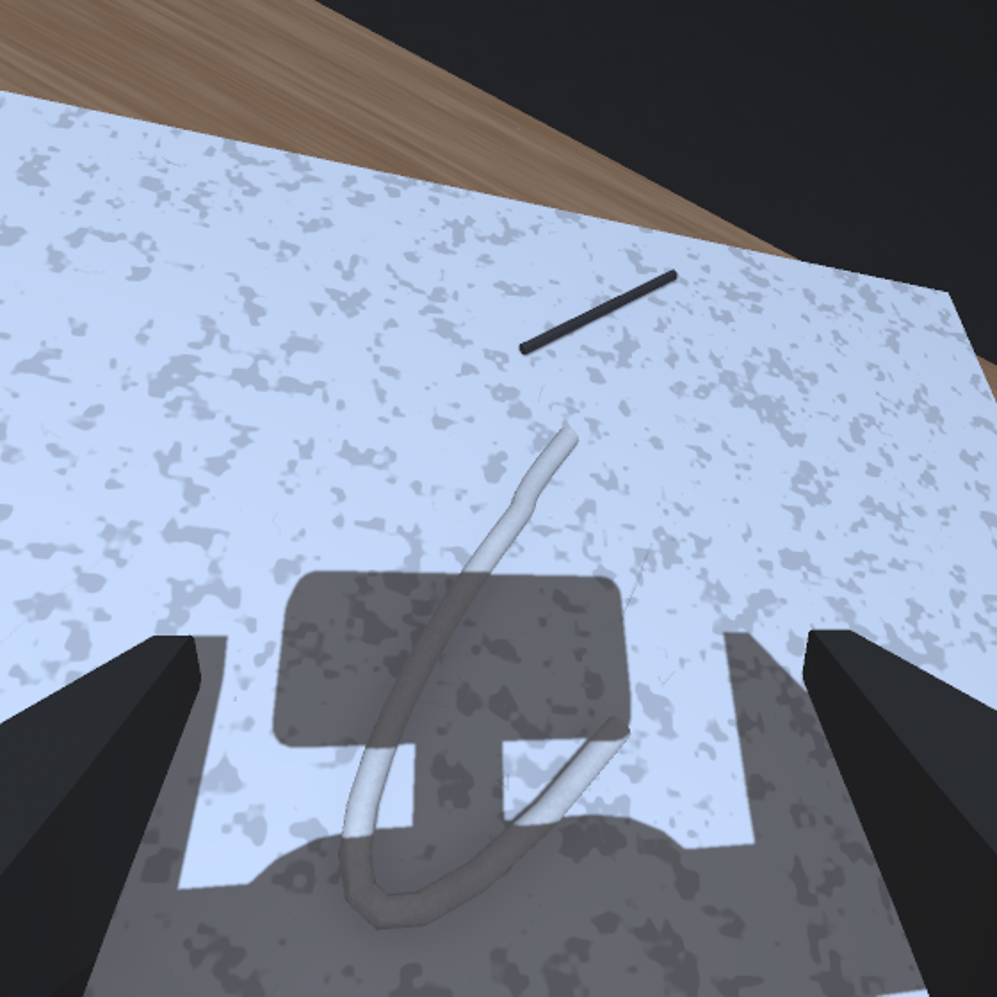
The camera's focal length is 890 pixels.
### Determine whether the driver bit at 597,312 is within 5.1 centimeters of the end-effector fingertips.
no

### Measure the sideways offset of point 992,616 from the jaws. Give it in cm.
Best guess: 11.5 centimeters right.

### What's the left/right, up/down, in/out move that gets the jaws onto point 542,476 (cm)?
The fingertips need to go 0.9 centimeters right, 0.4 centimeters up and 5.9 centimeters forward.

### Approach-axis distance from fingertips to point 992,616, please. Give it in cm.
About 6.3 centimeters along the axis.

### How far do the fingertips need to slide left or right to match up with point 937,599 (cm)?
It comes to 10.2 centimeters right.

### Work out how far point 937,599 is from the camera's viewpoint. Give it in cm.
20.6 centimeters or so.

